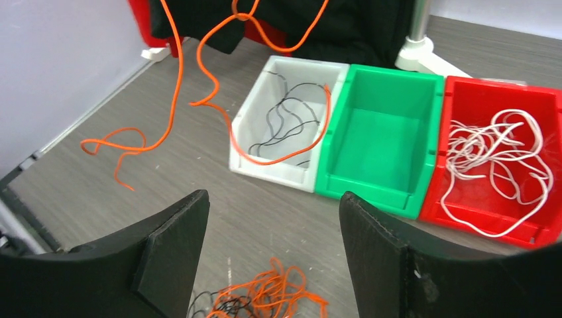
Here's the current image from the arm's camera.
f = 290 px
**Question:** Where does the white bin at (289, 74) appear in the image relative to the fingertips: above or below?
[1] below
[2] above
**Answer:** [2] above

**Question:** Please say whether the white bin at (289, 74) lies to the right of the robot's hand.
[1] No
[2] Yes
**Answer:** [2] Yes

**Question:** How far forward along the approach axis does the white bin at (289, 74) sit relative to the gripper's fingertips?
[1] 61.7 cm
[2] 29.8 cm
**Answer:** [2] 29.8 cm

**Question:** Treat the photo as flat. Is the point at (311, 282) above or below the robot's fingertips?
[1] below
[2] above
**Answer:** [1] below

